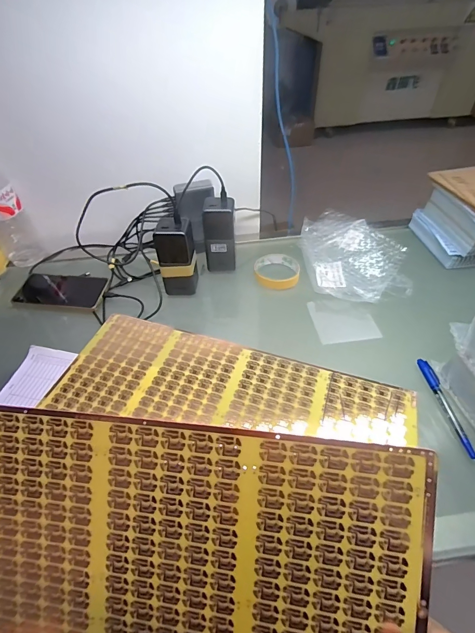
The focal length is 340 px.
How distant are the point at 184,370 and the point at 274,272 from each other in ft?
0.93

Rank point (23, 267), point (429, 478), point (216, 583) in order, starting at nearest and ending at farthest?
point (429, 478), point (216, 583), point (23, 267)

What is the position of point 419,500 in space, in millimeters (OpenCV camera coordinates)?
(120, 121, 226)

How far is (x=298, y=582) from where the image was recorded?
0.24 metres

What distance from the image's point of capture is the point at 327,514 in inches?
9.35

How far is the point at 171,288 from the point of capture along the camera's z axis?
0.59 m

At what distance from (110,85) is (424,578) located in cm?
119.0

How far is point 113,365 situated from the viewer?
1.613ft

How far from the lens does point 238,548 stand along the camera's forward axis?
0.25 meters

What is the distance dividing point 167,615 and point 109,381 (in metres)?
0.28

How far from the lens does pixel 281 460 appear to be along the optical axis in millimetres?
242

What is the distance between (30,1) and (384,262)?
2.899 feet

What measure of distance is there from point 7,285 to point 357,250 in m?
0.64

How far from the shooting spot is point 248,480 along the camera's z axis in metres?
0.25

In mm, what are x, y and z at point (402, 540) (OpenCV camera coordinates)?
(110, 149, 229)

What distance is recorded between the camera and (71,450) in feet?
0.87

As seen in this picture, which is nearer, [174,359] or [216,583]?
[216,583]

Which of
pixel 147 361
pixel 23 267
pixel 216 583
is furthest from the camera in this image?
pixel 23 267

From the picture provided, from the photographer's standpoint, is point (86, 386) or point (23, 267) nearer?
point (86, 386)

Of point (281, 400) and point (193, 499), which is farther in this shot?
point (281, 400)

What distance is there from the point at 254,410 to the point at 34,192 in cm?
86.4

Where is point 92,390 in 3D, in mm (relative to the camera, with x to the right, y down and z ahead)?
(-195, 100, 462)

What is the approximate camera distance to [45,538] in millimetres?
272
